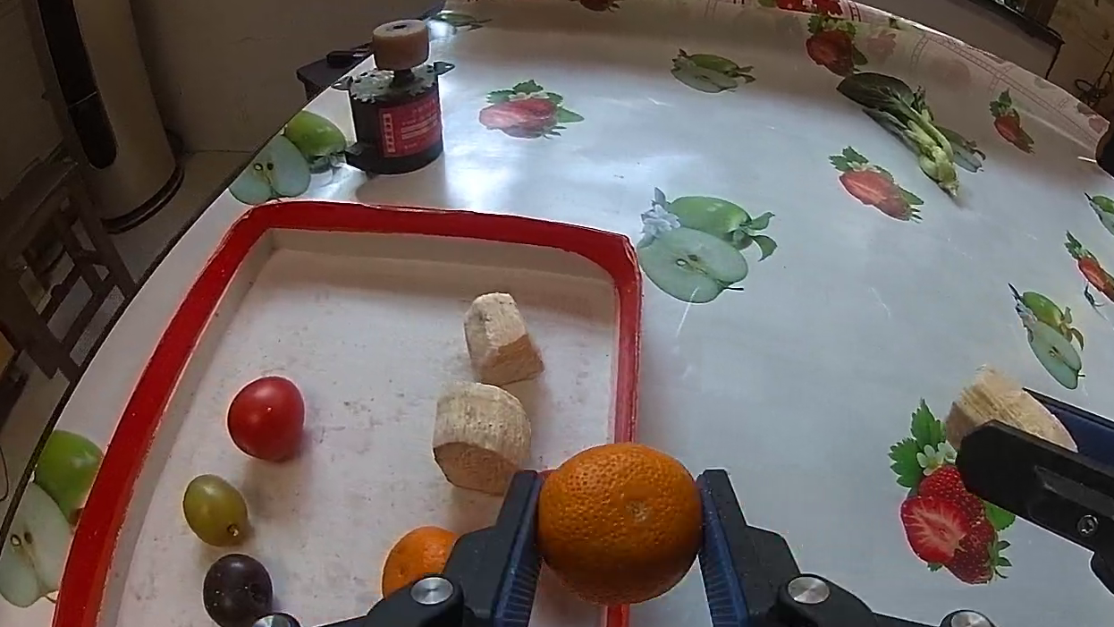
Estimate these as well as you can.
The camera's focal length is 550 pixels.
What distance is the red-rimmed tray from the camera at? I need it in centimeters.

24.2cm

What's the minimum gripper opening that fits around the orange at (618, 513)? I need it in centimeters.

3.2cm

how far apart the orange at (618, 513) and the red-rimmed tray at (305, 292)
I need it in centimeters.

21.8cm

